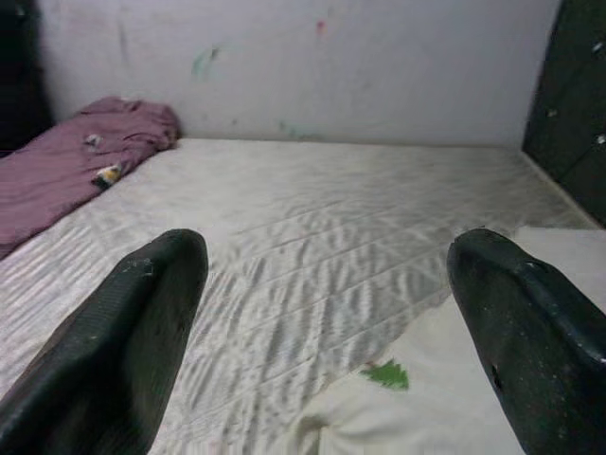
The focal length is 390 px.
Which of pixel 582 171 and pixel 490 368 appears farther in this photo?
pixel 582 171

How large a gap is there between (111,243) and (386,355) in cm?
66.9

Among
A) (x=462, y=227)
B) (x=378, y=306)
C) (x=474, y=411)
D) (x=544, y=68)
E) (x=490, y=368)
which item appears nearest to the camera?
(x=490, y=368)

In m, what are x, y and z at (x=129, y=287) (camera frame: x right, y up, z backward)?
(-0.031, -0.011, -0.067)

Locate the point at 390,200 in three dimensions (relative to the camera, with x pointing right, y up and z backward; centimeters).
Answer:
(21.1, 6.5, -96.7)

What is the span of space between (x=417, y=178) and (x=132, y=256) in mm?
1070

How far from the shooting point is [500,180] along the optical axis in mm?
1053

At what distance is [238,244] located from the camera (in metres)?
0.809

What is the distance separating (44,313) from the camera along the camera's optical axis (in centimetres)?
64.2

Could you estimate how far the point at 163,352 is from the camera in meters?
0.074

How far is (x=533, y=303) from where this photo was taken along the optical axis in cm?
6.8

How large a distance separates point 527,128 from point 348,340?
1.016m

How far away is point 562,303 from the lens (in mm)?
65

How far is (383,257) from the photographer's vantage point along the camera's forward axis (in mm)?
758

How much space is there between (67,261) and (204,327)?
37.7 cm

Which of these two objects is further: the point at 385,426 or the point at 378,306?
the point at 378,306

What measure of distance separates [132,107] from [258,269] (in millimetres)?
1008

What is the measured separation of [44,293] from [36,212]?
1.086ft

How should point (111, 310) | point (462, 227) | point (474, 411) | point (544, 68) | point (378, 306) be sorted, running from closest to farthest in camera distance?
point (111, 310), point (474, 411), point (378, 306), point (462, 227), point (544, 68)

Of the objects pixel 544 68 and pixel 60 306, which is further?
pixel 544 68

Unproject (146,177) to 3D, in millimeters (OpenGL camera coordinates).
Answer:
(-472, 143, -1138)

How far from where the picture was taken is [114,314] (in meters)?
0.061

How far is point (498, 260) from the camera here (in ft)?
0.270
